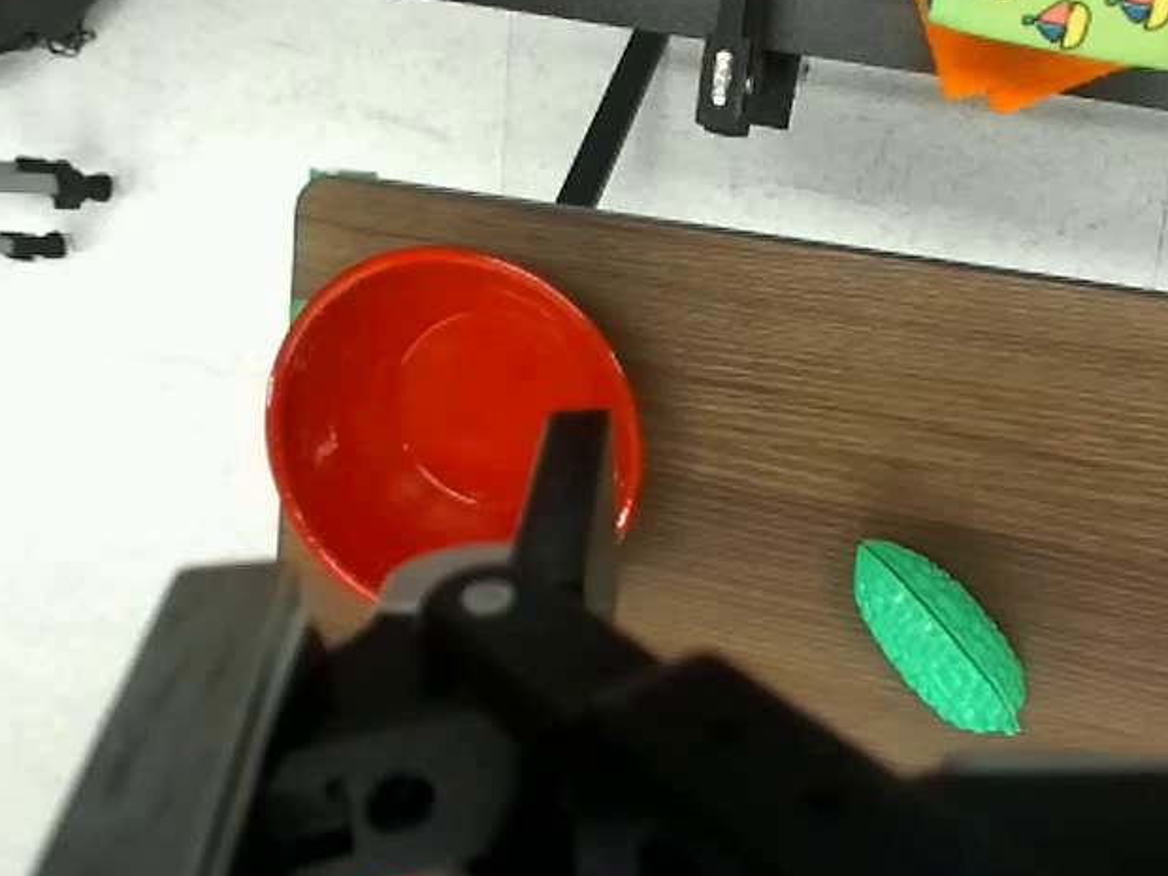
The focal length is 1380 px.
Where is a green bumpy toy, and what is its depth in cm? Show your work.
Pixel: (942, 639)
Edges: (862, 543), (1014, 733)
Apparent size = sqrt((1014 - 862)**2 + (733 - 543)**2) = 243 px
True size ~ 9.9 cm
Depth = focal length * true size / apparent size = 1380 * 9.9 / 243 = 56.2 cm
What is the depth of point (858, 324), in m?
0.57
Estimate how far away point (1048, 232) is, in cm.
121.1
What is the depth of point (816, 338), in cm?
57.9
